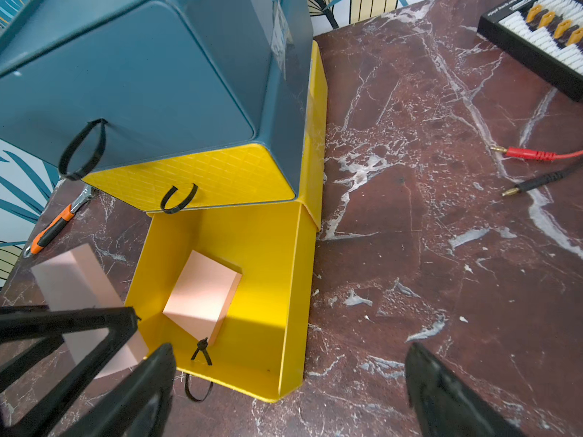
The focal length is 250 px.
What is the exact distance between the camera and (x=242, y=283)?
28.0cm

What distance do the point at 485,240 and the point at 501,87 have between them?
16.6 centimetres

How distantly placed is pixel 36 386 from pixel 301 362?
388mm

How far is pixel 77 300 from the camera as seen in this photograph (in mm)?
148

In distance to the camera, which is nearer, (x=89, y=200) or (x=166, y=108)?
(x=166, y=108)

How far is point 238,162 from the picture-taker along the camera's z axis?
0.170 m

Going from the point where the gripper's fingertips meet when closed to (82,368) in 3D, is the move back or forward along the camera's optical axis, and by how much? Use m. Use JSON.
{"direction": "forward", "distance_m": 0.030}

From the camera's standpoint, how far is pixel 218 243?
311 mm

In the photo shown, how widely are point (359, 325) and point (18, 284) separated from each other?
606mm

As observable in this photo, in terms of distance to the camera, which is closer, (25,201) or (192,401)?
(192,401)

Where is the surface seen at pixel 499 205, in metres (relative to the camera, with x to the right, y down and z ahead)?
(0.188, -0.011, 0.225)

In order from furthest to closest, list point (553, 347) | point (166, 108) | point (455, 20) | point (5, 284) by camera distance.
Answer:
1. point (5, 284)
2. point (455, 20)
3. point (553, 347)
4. point (166, 108)

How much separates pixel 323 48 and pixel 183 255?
0.365m

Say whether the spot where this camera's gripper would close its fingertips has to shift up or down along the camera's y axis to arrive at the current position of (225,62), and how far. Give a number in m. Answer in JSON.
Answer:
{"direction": "up", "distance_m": 0.117}

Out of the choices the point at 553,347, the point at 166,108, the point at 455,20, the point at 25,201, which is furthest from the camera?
the point at 25,201

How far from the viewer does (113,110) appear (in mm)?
135

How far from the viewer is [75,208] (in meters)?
0.461

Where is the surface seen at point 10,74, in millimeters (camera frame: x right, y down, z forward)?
(-138, -66, 117)

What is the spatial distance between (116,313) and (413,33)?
1.458 feet

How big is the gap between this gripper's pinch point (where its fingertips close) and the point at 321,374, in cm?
15.4

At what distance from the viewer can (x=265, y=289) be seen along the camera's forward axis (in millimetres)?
268

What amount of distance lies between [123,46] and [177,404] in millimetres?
297

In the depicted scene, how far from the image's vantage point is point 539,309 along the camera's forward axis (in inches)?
7.47

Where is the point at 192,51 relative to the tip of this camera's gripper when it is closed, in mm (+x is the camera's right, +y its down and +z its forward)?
(-41, -114, 5)

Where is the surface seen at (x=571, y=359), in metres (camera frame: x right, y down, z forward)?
(0.195, 0.091, 0.175)

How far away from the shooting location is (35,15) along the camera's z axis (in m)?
0.162

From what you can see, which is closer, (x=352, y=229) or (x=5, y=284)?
(x=352, y=229)
